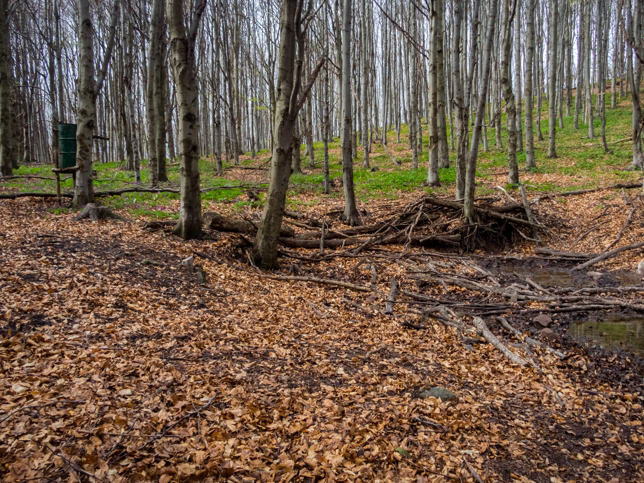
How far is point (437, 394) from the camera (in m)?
3.822
